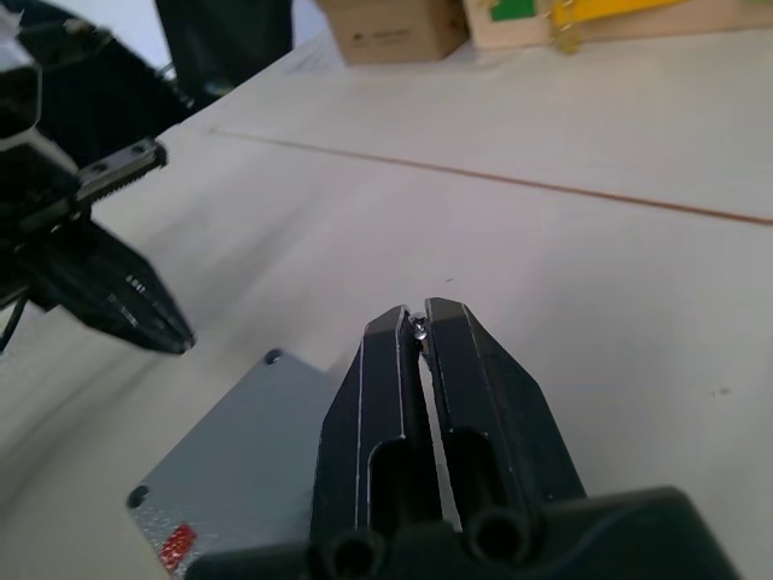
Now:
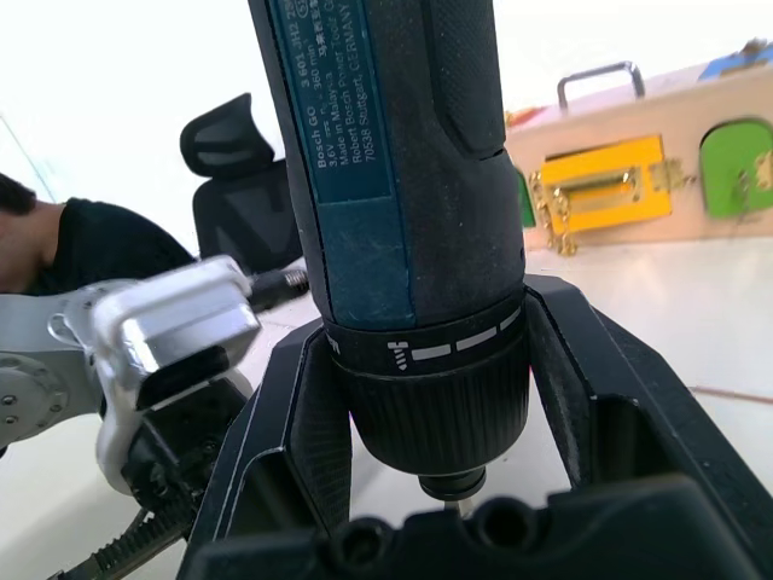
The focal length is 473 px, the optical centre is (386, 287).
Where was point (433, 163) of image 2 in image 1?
moved
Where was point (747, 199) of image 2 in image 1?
out of view
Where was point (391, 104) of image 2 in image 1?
moved
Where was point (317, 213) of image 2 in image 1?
moved
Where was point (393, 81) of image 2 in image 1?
out of view
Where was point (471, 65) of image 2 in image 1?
moved
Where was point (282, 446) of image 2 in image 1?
on the gripper
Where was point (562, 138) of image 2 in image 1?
out of view
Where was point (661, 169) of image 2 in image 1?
out of view
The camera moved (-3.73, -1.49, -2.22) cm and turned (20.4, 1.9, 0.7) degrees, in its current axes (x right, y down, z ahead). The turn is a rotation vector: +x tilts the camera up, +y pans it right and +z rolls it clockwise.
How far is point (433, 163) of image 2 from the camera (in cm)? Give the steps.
Match in image 1: it moved, so can't triangulate
Depth by eye ≈ 6.5 cm
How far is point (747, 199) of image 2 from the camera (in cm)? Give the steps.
Match in image 1: out of view, so can't triangulate
Depth by eye ≈ 34.4 cm
